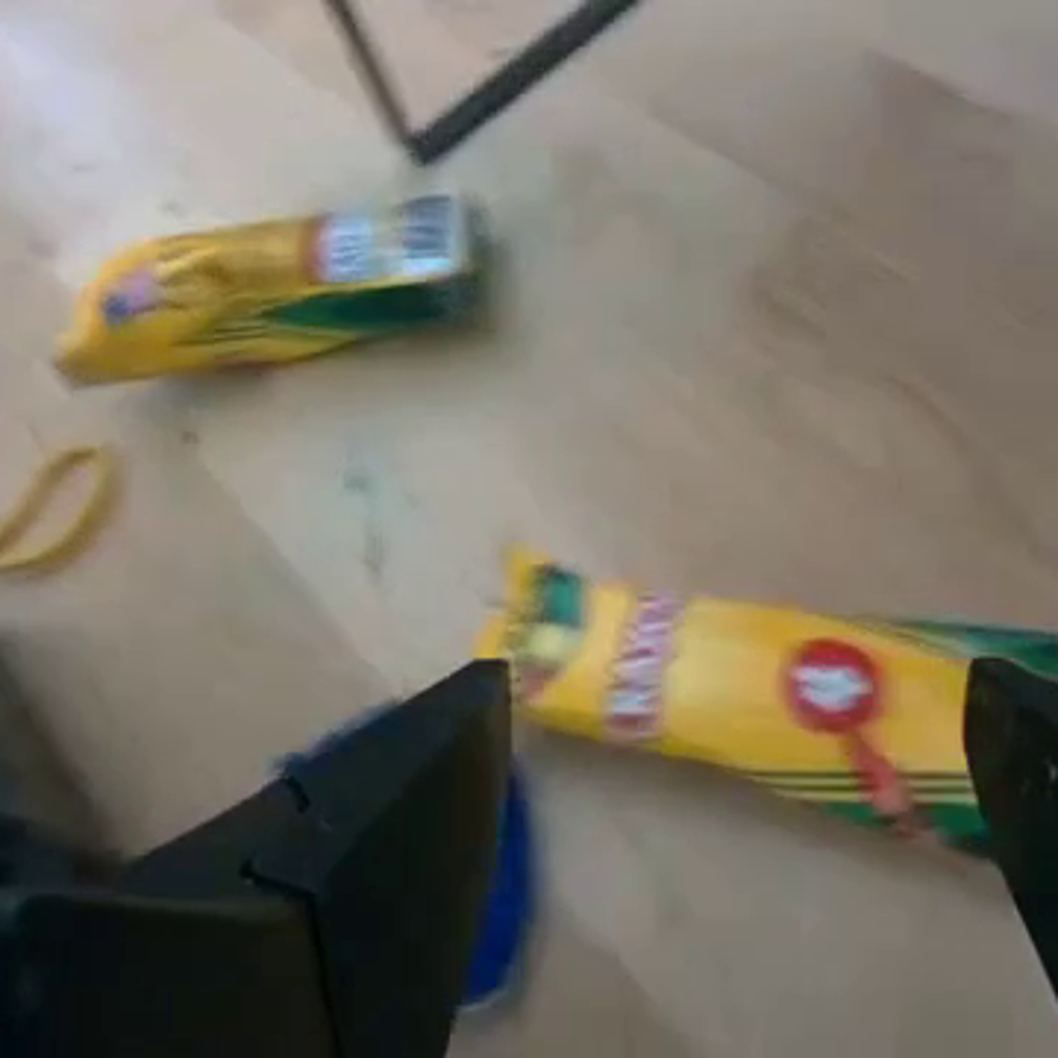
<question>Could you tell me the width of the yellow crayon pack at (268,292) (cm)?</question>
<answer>3.1 centimetres</answer>
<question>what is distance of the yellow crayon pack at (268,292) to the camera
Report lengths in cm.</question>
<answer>21.0 centimetres</answer>
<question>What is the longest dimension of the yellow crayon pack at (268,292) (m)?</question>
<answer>0.092 metres</answer>
